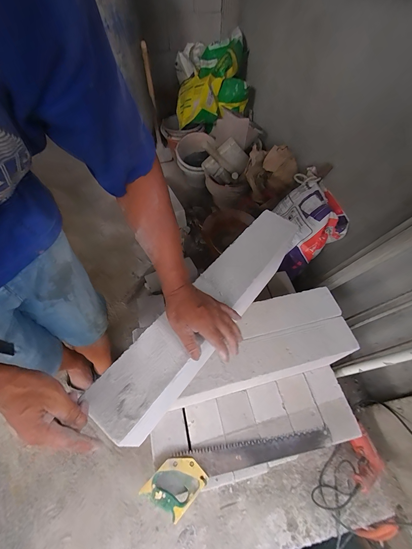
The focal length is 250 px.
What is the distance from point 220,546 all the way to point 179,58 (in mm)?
2412

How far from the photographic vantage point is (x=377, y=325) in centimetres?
89.6

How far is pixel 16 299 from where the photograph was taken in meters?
0.467

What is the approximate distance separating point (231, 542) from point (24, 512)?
62.6 centimetres

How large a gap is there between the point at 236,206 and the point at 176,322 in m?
1.031

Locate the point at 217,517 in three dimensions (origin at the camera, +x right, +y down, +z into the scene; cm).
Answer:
(3.6, 74.5, 77.8)

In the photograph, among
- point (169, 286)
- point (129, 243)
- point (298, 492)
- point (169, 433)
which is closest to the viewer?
point (169, 286)

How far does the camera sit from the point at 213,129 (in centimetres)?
151.4

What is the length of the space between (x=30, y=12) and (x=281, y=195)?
1.141 metres

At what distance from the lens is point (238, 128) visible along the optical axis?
136.1 centimetres

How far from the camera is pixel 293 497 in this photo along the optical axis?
0.815 m

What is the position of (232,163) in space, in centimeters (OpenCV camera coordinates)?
(14.1, -58.5, 134.1)

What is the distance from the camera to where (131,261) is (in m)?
1.301

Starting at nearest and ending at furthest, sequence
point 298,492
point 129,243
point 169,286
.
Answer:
point 169,286 → point 298,492 → point 129,243

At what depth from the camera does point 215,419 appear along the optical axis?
74.9 cm

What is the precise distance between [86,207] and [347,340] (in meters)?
1.430

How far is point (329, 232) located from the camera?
905 mm

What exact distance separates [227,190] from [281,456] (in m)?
1.131

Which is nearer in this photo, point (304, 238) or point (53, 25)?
point (53, 25)

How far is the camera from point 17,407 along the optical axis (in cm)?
29.5

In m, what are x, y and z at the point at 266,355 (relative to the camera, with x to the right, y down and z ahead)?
(0.159, 0.212, 0.663)

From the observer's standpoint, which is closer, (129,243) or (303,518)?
(303,518)

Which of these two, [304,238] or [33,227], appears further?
[304,238]
